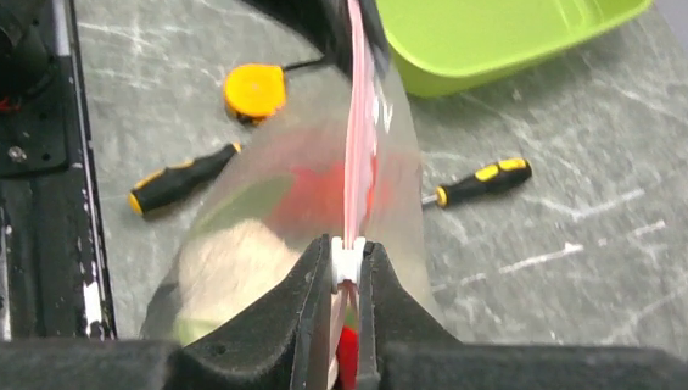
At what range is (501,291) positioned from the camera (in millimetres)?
485

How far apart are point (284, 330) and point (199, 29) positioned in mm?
508

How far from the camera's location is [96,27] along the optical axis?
51.6cm

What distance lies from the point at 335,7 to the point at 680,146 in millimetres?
590

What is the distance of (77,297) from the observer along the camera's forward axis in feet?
1.377

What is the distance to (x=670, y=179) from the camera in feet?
1.880

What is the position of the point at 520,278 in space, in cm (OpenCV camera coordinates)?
(16.8, 7.9, 49.4)

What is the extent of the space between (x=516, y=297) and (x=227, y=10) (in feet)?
1.340

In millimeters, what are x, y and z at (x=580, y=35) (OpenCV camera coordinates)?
(240, -161, 520)

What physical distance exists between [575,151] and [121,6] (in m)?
0.496

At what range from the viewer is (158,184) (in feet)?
1.432

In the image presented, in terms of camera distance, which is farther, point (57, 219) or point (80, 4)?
point (80, 4)

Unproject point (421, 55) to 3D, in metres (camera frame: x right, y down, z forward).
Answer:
(0.086, -0.152, 0.572)

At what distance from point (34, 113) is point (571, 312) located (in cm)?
51.3

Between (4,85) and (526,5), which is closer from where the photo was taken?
(4,85)

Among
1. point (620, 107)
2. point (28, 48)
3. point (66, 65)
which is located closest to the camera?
point (28, 48)

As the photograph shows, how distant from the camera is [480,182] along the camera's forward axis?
50.2cm

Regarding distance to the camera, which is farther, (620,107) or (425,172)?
(620,107)

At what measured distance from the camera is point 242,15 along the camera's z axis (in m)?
0.552

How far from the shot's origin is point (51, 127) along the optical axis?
1.508ft

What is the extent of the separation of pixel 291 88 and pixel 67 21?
22.0cm

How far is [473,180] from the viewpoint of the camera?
50.3 cm

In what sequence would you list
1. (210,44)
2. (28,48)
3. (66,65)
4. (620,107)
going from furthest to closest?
1. (620,107)
2. (210,44)
3. (66,65)
4. (28,48)
